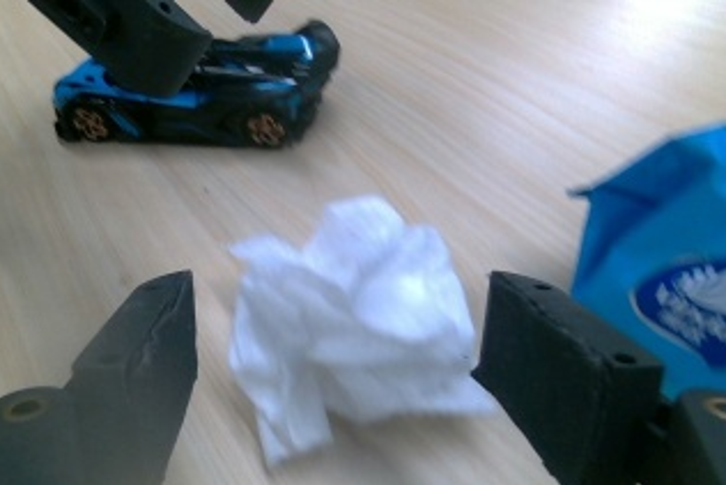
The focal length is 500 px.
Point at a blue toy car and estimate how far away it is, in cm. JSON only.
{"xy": [246, 99], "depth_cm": 22.6}
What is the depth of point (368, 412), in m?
0.14
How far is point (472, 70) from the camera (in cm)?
28.1
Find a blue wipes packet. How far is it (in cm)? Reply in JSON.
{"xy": [681, 263], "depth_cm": 13.3}
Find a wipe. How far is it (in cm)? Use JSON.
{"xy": [380, 281], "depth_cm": 11.1}
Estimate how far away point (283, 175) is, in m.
0.23
